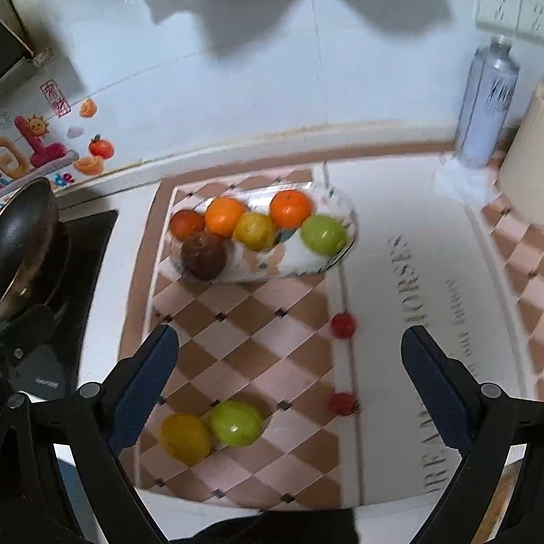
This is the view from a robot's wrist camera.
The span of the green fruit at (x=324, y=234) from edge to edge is 6 centimetres.
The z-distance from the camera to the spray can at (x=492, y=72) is 31 centimetres.
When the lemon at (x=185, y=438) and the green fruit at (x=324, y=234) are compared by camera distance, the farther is the green fruit.
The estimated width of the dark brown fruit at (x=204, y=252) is 6 centimetres.
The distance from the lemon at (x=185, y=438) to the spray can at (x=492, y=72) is 63 centimetres.
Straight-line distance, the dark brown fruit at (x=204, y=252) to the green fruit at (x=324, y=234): 16 centimetres.
